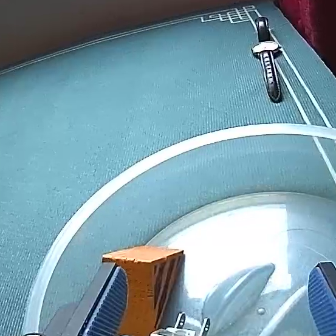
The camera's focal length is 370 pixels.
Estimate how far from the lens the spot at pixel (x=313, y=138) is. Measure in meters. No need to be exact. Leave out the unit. 0.22
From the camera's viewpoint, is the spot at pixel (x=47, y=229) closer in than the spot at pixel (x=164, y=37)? yes
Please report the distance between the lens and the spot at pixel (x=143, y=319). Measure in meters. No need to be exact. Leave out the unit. 0.18
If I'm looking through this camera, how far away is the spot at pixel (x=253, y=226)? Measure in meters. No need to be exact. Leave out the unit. 0.22
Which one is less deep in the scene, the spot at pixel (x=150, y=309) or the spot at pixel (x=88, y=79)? spot at pixel (x=150, y=309)
